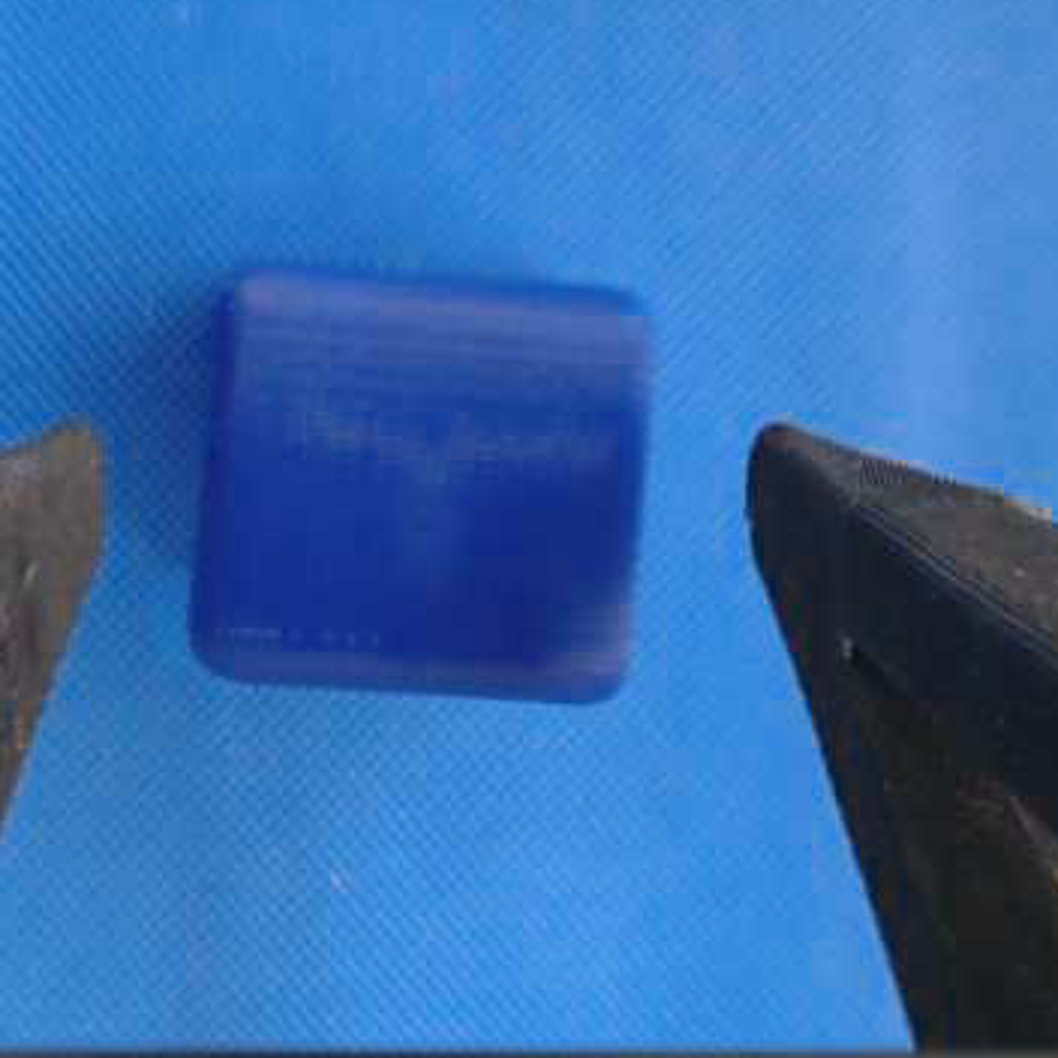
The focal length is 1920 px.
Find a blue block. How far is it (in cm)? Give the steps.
Pixel: (422, 479)
Opposite edges: (202, 470), (640, 497)
Span in pixels = √((640 - 202)² + (497 - 470)²) = 439 px
Physical span ≈ 4.0 cm
Distance = focal length × physical span / span in pixels = 1920 × 4.0 / 439 = 17.5 cm
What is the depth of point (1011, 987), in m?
0.12
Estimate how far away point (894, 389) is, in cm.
21.9
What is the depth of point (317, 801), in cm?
21.5
